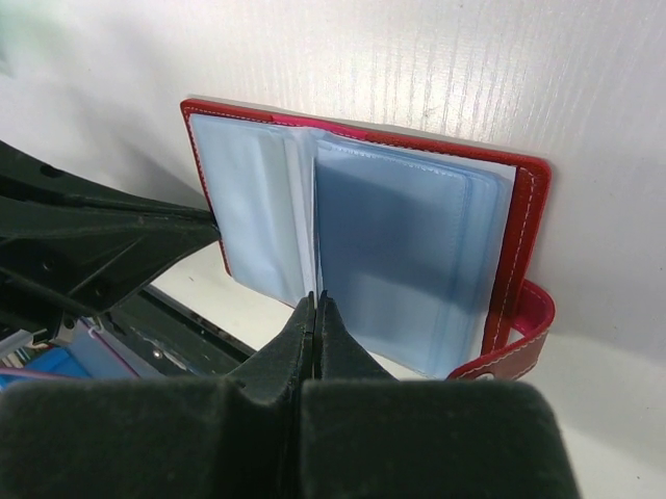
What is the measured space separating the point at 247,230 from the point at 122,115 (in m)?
0.108

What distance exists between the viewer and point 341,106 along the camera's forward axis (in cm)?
14.1

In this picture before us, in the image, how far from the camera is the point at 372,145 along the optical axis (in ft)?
0.454

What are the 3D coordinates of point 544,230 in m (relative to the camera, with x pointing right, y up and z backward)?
(0.062, 0.006, -0.121)

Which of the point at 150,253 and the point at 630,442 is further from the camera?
the point at 150,253

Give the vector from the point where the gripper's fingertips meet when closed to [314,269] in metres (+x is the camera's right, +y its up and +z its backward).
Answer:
(-0.003, 0.012, -0.030)

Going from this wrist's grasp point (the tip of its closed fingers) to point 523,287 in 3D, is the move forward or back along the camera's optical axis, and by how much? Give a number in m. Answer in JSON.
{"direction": "back", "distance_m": 0.019}

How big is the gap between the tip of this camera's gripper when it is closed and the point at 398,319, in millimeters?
36

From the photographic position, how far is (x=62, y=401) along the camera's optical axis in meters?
0.033

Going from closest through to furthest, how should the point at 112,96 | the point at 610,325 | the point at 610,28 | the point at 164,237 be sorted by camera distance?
the point at 610,28, the point at 610,325, the point at 164,237, the point at 112,96

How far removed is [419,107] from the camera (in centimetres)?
12.5

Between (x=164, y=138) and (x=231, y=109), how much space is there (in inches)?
2.58

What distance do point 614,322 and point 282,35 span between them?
14.2cm

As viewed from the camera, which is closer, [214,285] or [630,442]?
[630,442]

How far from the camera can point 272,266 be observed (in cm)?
20.1

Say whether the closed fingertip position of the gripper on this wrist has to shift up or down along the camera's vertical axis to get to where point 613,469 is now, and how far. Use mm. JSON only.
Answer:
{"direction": "down", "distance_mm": 62}

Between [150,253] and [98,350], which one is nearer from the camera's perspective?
[150,253]

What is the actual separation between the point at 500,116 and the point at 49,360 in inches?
35.97

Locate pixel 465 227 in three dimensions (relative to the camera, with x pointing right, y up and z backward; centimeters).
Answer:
(4.0, 0.8, -12.7)

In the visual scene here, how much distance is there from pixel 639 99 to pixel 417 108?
5.6 cm

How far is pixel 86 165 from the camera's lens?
29.6cm

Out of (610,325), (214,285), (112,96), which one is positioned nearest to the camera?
(610,325)

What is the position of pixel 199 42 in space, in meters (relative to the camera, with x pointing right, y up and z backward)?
(-0.056, 0.086, -0.166)

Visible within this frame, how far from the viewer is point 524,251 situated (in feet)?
0.403

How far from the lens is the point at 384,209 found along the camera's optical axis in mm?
142

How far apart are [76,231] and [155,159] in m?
0.070

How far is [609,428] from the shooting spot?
14.3cm
